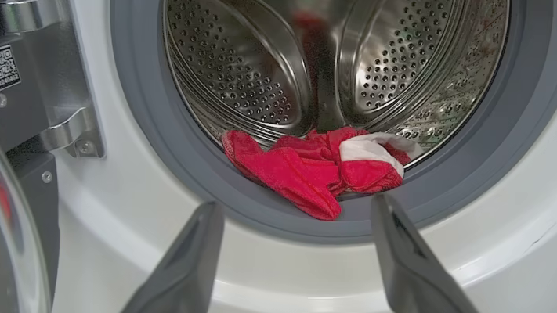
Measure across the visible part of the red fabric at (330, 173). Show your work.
Actual size ≈ 14.7 cm
Edges: (246, 176), (396, 171)
Size in the image = √((396 − 246)² + (176 − 171)²) = 150 px
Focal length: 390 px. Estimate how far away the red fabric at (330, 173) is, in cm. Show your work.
Depth = focal length × actual size ÷ size in the image = 390 × 14.7 ÷ 150 = 38.2 cm
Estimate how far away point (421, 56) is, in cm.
62.3
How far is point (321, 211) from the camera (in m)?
0.352
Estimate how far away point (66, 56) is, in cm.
24.3
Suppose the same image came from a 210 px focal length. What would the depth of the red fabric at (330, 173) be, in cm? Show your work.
Depth = focal length × actual size ÷ size in the image = 210 × 14.7 ÷ 150 = 20.6 cm
